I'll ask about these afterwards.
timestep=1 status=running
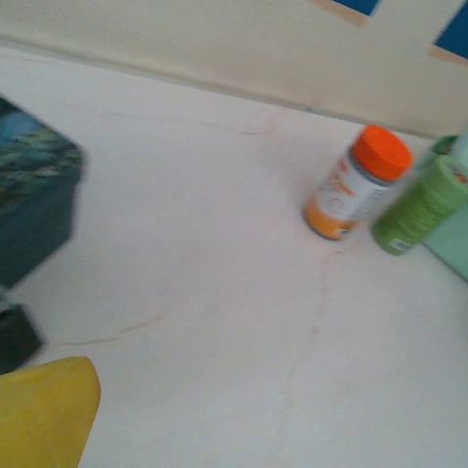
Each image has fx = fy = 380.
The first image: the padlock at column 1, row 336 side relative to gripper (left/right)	left
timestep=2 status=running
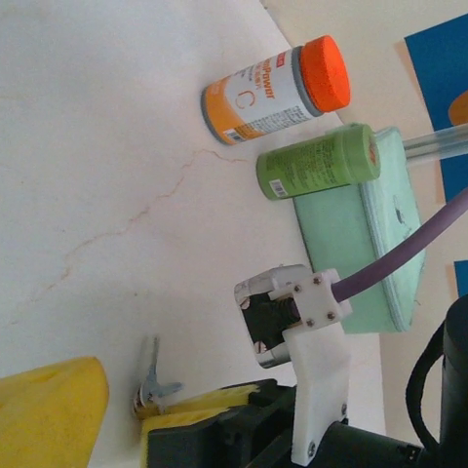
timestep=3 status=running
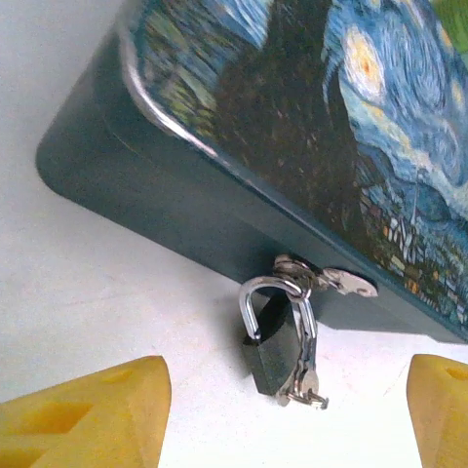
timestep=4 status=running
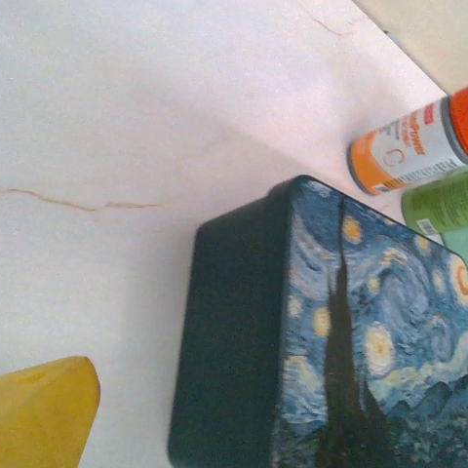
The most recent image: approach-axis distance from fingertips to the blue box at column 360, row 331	1.8 inches
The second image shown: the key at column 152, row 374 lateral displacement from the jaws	left 3.1 inches
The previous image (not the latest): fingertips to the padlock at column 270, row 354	2.6 inches
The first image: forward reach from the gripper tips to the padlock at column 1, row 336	3.0 inches
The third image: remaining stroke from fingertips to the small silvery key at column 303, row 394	2.1 inches
